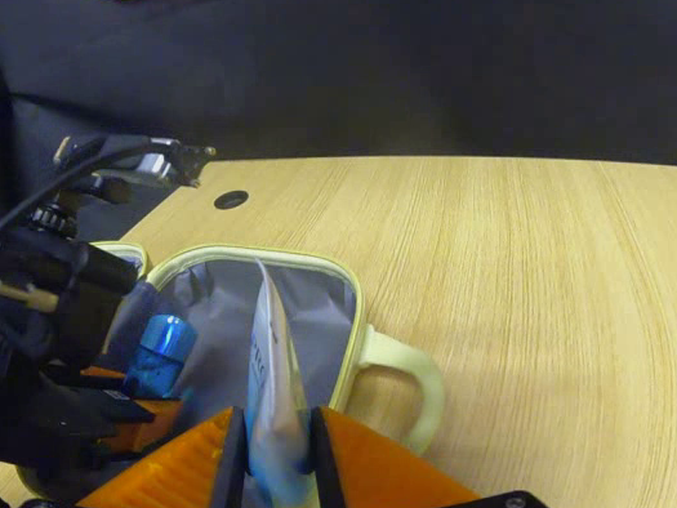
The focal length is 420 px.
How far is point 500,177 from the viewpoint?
1.731 ft

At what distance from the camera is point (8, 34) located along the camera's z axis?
1.696ft

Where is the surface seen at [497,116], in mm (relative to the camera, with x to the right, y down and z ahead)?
(212, -194, 483)

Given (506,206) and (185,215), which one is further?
(185,215)

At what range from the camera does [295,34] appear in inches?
18.06

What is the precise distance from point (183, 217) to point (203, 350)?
295 mm

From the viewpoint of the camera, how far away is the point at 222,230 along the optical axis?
0.534m

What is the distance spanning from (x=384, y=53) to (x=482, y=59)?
0.122m

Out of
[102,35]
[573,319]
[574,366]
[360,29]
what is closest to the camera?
[574,366]

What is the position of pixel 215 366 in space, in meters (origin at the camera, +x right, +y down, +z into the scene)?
(-0.103, 0.113, 0.337)

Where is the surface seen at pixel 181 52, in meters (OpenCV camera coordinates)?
(-0.223, -0.341, 0.516)

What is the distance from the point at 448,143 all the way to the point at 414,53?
152mm

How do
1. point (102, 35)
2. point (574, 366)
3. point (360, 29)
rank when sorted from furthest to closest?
point (102, 35) → point (360, 29) → point (574, 366)

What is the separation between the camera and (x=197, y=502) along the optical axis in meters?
0.083

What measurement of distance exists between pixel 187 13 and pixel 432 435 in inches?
24.45

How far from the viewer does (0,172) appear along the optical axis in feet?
2.072

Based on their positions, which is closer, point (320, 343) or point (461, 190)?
point (320, 343)

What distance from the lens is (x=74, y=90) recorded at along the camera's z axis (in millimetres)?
609

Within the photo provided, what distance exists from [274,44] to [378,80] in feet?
0.488

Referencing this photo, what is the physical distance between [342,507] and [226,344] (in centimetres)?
29.4

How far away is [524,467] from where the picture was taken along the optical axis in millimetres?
229

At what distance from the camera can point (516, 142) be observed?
1.656 ft
